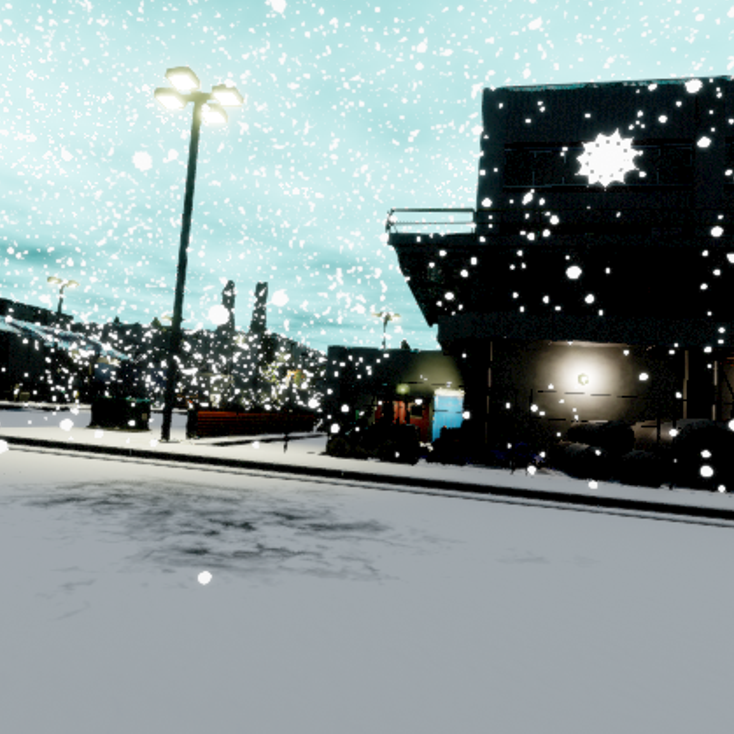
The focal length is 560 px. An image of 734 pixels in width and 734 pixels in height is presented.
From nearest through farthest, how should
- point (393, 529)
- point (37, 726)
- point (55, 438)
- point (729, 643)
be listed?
point (37, 726)
point (729, 643)
point (393, 529)
point (55, 438)

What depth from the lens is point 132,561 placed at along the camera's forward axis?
491cm

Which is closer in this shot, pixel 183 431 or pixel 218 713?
pixel 218 713

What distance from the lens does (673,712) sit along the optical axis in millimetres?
2996

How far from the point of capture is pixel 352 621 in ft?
12.8

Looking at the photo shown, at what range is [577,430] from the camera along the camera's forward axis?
19550mm

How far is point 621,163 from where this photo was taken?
1.34m

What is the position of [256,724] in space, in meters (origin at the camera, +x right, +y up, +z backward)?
(-0.51, -1.65, -2.53)

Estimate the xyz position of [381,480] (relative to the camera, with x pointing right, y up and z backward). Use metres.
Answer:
(0.28, -2.38, -11.51)

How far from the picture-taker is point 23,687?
8.80 ft

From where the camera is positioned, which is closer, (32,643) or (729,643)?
(32,643)

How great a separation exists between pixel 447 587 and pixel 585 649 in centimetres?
136

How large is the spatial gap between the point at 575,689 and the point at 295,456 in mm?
11376

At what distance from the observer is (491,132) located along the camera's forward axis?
915 inches

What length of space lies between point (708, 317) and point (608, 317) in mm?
3842

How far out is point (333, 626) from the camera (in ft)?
12.4

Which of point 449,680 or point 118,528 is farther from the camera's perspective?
point 118,528

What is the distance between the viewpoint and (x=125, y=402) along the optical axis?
714 inches

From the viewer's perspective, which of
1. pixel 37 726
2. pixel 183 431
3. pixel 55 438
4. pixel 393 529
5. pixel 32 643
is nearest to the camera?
pixel 37 726

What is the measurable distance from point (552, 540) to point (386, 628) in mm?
4289

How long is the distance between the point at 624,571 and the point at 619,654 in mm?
2532

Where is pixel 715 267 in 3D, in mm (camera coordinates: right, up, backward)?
(12861, 3630, -21086)

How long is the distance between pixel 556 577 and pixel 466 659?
2480mm
